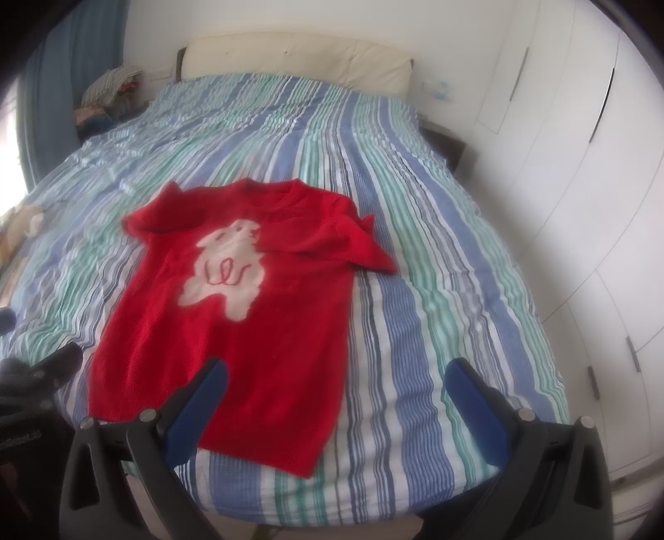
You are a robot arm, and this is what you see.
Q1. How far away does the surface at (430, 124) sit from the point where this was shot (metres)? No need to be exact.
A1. Approx. 1.51 m

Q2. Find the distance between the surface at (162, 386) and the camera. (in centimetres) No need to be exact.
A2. Approx. 22 cm

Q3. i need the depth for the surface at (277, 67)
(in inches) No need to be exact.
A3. Approx. 48 in

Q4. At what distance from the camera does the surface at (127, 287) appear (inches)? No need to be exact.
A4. Approx. 12 in

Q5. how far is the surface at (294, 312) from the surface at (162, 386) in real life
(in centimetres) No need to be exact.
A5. Approx. 19 cm

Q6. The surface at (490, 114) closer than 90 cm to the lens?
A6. No

